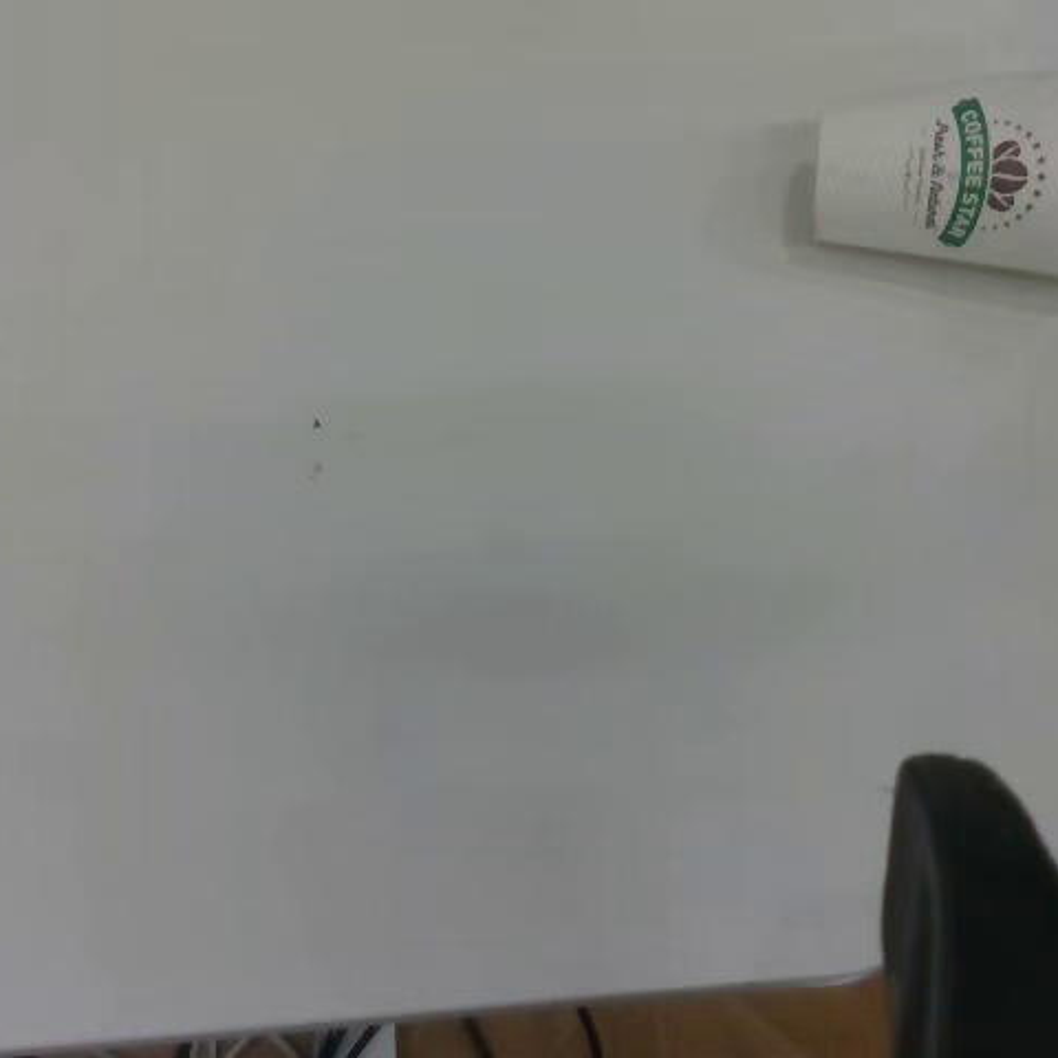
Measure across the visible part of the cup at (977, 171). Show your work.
Physical span ≈ 7.0 cm
Opposite edges: (970, 263), (984, 81)
Apparent span = √((984 - 970)² + (263 - 81)²) = 183 px
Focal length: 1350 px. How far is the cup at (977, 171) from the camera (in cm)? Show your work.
Depth = focal length · physical span / apparent span = 1350 · 7.0 / 183 = 51.6 cm
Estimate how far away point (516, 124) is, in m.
0.632
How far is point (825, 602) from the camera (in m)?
0.521
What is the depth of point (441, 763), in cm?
49.8
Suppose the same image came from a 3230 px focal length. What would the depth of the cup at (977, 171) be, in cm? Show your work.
Depth = focal length · physical span / apparent span = 3230 · 7.0 / 183 = 123.6 cm
